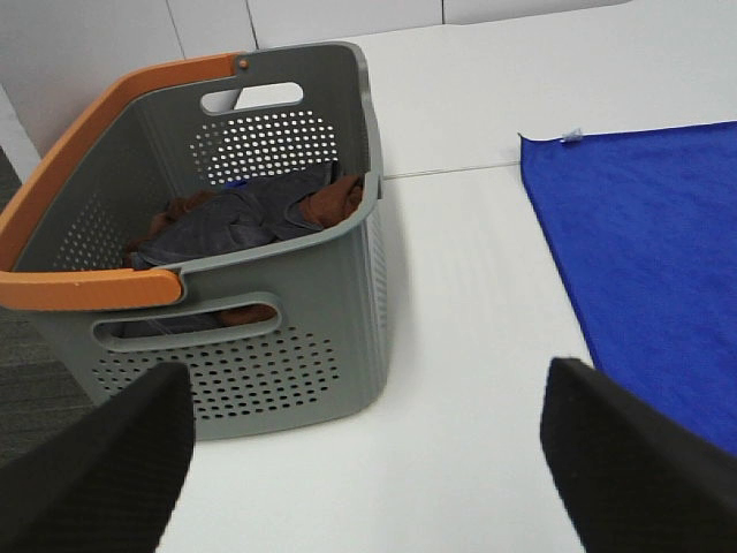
nearer to lens (point (518,126) / point (229,194))	point (229,194)
point (502,432) depth value	42.8 centimetres
camera range to point (336,83)	62.3 centimetres
point (39,245) minus point (37,300) depth	8.2 centimetres
point (124,75) z-depth	60.7 centimetres
